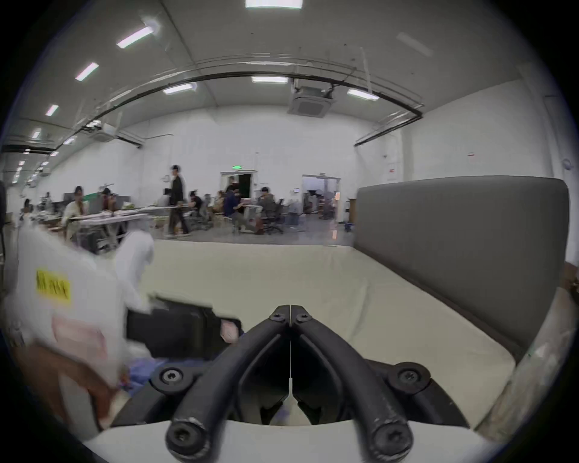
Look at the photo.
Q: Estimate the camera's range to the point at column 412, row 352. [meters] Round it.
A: 0.29 m
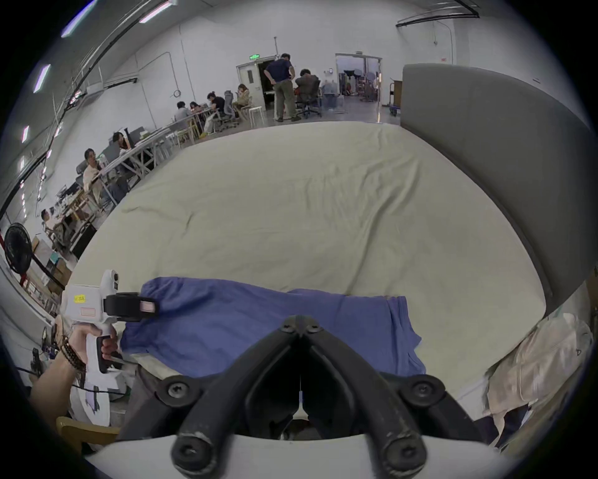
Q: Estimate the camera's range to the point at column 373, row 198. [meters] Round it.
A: 0.43 m
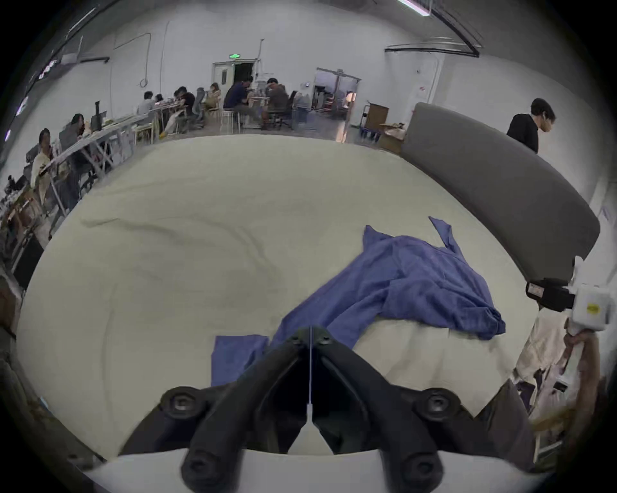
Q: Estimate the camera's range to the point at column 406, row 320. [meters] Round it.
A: 0.28 m
